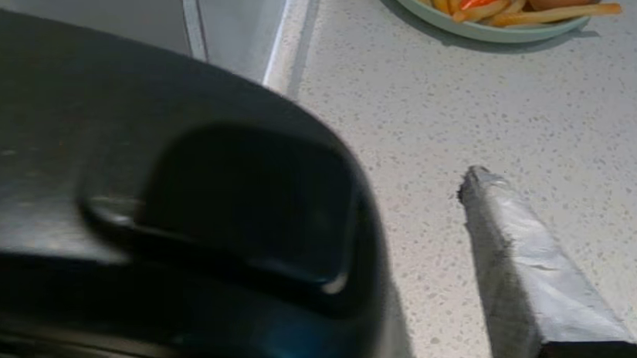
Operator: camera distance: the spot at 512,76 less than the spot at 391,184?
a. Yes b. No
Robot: b
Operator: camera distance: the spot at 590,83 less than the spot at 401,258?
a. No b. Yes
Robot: a
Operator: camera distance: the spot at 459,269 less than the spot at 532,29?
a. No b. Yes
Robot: b
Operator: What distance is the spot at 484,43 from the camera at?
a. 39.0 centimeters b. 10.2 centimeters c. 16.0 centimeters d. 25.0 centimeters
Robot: a
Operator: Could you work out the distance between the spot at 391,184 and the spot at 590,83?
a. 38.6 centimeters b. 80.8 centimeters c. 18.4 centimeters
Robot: c
